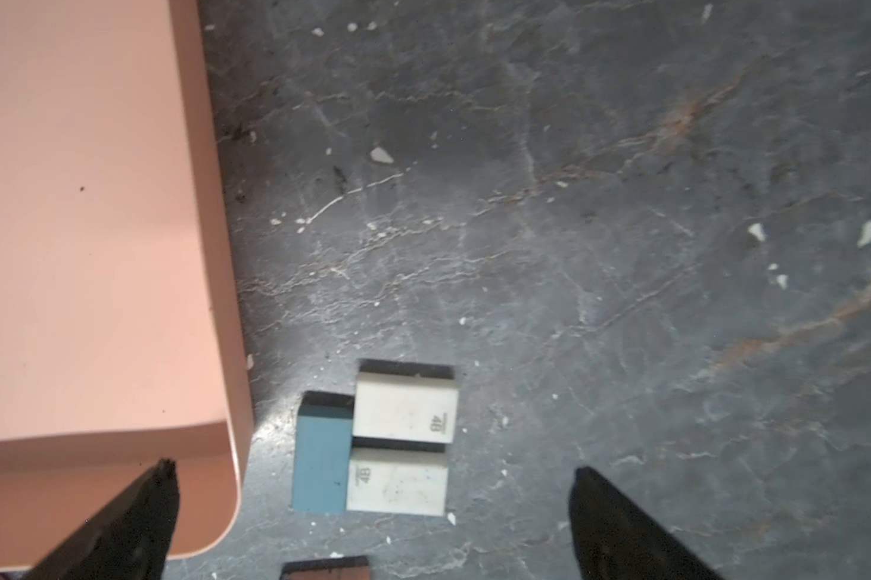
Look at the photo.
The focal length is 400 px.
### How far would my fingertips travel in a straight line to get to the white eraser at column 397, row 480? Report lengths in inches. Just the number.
3.8

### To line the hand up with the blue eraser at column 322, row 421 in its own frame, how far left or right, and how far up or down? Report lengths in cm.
left: 2.6; down: 5.1

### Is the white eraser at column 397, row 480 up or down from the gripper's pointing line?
down

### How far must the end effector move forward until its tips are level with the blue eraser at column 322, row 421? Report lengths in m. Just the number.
0.065

